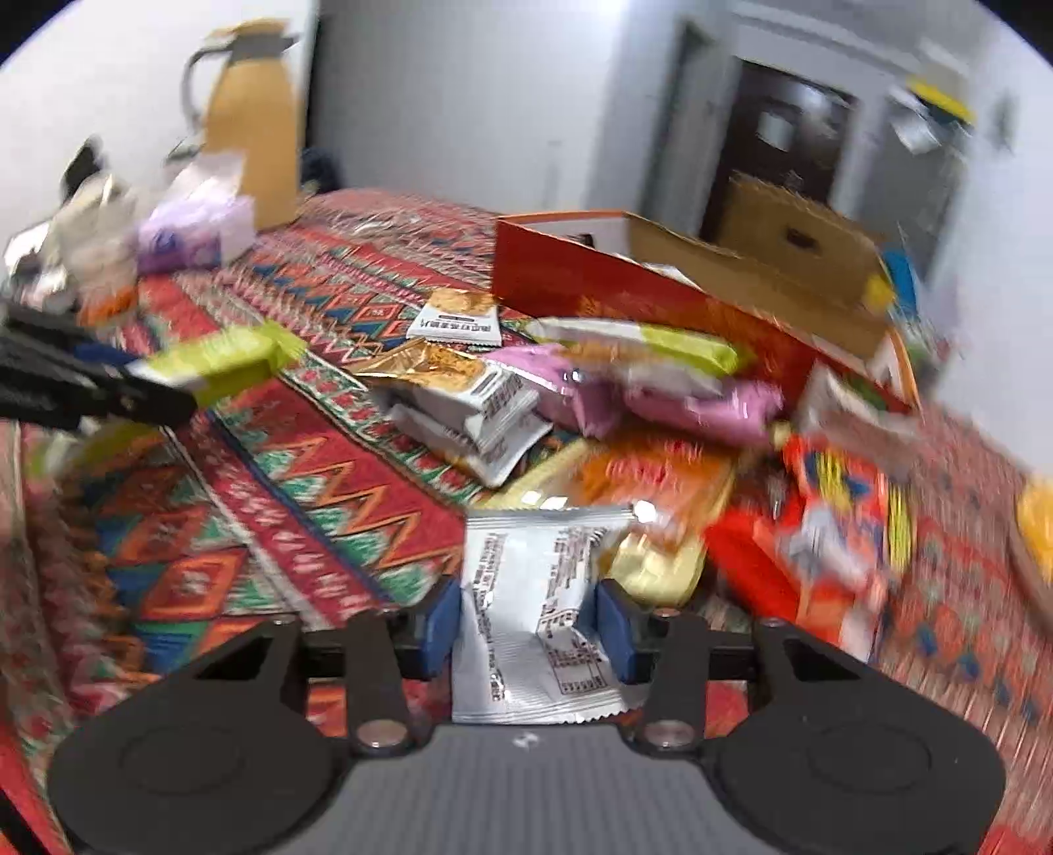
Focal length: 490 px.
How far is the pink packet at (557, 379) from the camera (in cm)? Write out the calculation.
True size ≈ 3.1 cm
Opposite edges: (536, 411), (570, 362)
Size in the image = sqrt((570 - 536)^2 + (411 - 362)^2) = 60 px
Depth = focal length * true size / size in the image = 490 * 3.1 / 60 = 25.3 cm
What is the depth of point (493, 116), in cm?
244.1
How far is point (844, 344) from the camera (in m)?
0.406
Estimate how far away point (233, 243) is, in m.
0.406
